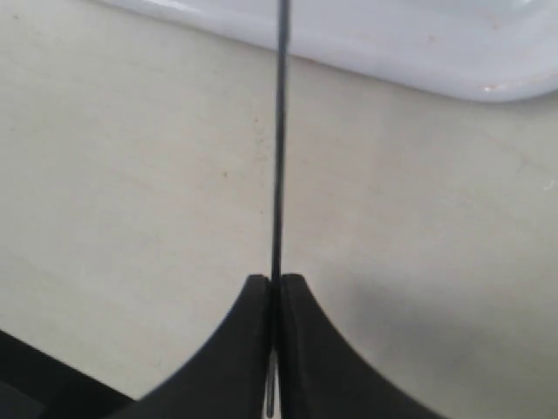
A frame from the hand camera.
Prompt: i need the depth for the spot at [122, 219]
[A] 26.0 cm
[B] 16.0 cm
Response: B

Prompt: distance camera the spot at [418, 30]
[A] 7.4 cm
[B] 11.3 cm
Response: B

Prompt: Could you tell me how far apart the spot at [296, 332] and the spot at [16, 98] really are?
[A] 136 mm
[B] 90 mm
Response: A

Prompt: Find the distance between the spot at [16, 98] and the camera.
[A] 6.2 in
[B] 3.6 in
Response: A

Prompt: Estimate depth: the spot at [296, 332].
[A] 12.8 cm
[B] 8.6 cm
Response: B

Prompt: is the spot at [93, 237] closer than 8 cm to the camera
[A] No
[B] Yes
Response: A

